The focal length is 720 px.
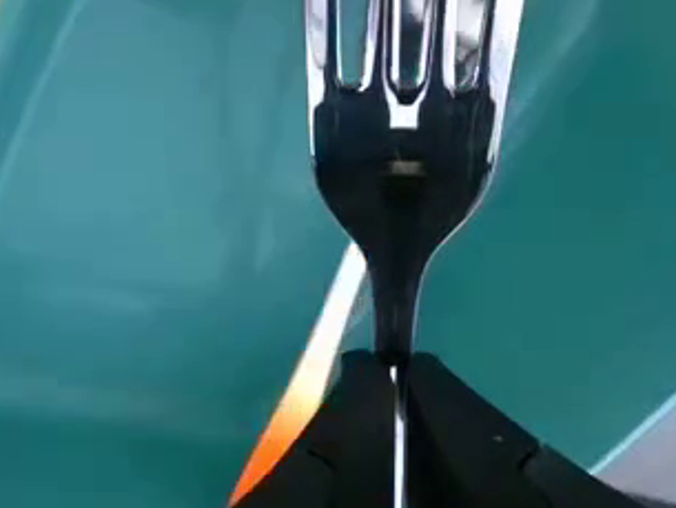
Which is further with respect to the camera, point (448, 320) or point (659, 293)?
point (448, 320)

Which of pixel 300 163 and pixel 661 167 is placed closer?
pixel 661 167

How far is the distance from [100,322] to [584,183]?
12.8 centimetres

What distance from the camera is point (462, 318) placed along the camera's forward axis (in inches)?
7.63

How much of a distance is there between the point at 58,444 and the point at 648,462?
7.716ft

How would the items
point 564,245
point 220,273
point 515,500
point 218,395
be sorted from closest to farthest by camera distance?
point 515,500 < point 564,245 < point 220,273 < point 218,395

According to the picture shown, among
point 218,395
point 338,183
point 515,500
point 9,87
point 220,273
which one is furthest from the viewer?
point 218,395

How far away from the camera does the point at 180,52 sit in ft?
0.512

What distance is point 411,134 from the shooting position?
9.4 cm

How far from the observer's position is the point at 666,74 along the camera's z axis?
0.152m

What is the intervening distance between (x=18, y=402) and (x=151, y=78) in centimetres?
10.0

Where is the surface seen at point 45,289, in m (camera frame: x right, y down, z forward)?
(-0.074, 0.009, 0.182)

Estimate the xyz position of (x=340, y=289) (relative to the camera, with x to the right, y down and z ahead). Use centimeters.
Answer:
(0.1, 1.0, 21.0)

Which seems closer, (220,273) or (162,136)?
(162,136)

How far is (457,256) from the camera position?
0.199 metres

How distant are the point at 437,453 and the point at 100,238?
123 mm

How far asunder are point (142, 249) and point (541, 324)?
0.330 ft

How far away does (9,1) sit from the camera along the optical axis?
138mm

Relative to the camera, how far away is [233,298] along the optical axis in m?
0.202

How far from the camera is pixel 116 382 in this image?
0.205m

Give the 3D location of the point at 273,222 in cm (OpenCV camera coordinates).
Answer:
(-1.7, -0.8, 19.0)

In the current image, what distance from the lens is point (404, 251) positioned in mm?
97

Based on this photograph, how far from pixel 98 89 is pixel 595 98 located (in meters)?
0.113
